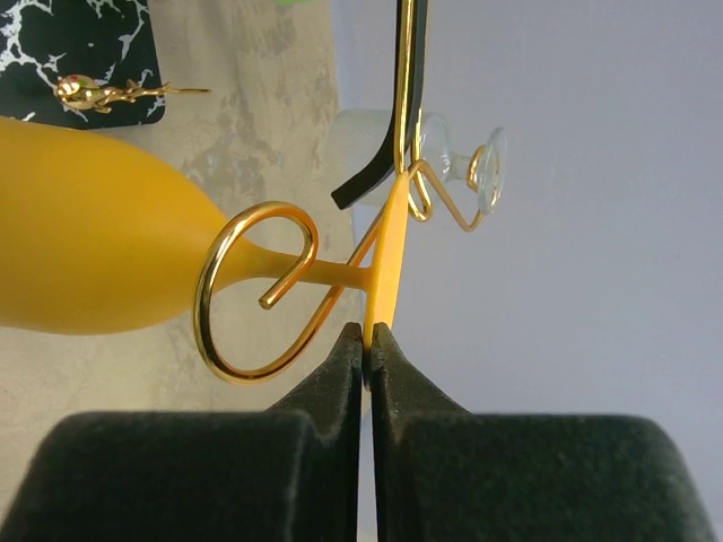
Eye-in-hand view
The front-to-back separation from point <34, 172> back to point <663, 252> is forty centimetres.
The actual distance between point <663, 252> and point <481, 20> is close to thirty-five centimetres.
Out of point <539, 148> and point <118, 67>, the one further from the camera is point <539, 148>.
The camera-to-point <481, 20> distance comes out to fifty centimetres.
